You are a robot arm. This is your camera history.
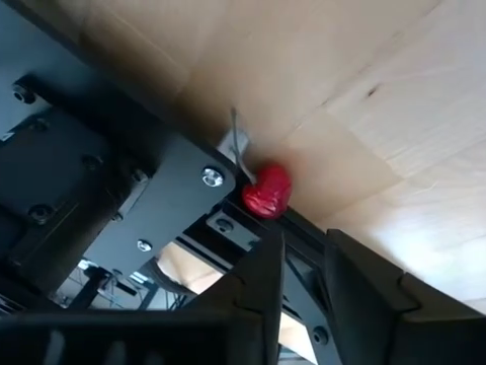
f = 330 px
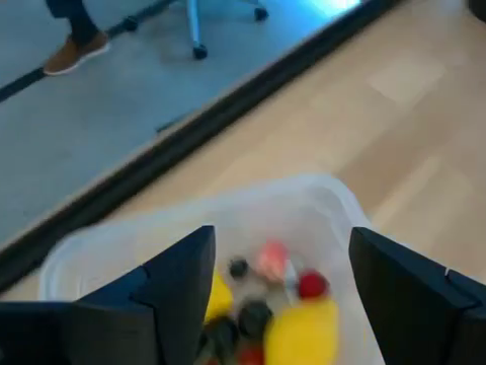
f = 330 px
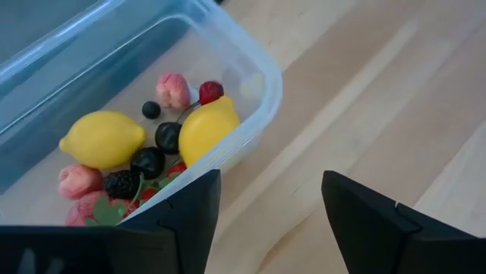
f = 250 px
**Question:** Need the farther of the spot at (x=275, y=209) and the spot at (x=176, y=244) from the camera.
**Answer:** spot at (x=275, y=209)

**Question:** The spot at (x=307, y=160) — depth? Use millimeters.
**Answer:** 197

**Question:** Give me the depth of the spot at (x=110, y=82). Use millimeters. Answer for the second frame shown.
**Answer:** 1357

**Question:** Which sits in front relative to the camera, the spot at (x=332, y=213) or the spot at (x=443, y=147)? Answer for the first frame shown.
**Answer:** spot at (x=443, y=147)

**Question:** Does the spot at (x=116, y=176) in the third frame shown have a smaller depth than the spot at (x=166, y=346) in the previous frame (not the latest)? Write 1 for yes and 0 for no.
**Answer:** 0

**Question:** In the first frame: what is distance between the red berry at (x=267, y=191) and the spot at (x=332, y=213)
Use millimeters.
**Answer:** 38

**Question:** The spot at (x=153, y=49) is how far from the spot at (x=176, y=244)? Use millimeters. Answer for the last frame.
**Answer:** 224

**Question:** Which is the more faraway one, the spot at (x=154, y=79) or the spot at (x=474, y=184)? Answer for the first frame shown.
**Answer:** spot at (x=154, y=79)

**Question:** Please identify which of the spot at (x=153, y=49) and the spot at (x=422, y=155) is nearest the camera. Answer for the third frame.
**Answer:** spot at (x=422, y=155)

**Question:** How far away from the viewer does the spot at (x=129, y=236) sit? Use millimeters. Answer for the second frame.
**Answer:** 270

